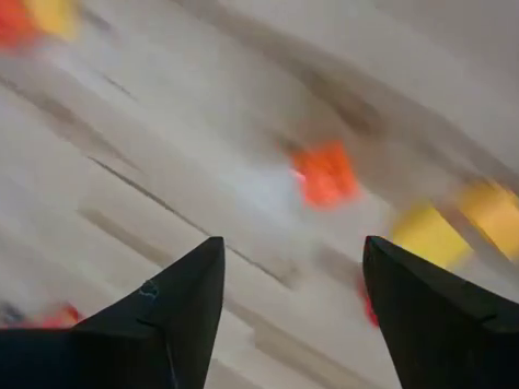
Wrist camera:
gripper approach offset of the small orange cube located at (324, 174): 0.104 meters
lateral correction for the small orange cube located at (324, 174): Right 0.022 meters
